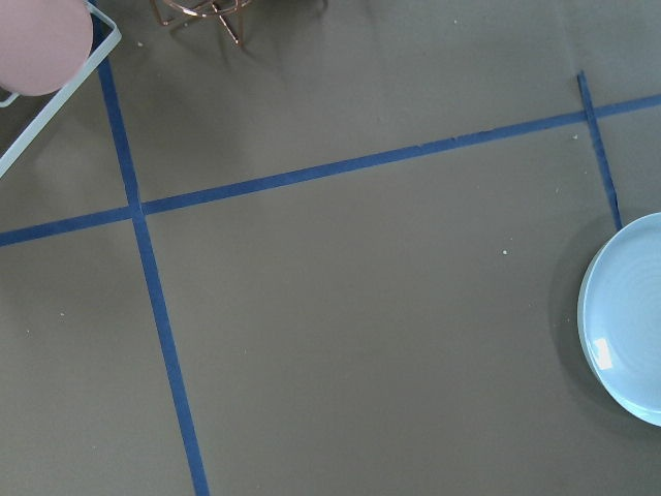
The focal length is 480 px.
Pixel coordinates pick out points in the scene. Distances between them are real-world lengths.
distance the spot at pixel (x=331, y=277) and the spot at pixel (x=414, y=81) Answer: 18 centimetres.
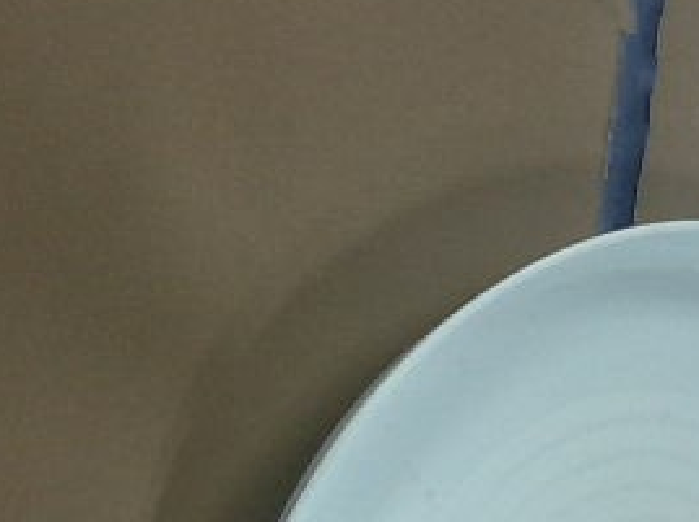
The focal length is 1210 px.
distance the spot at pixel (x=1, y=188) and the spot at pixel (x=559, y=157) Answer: 10 centimetres.
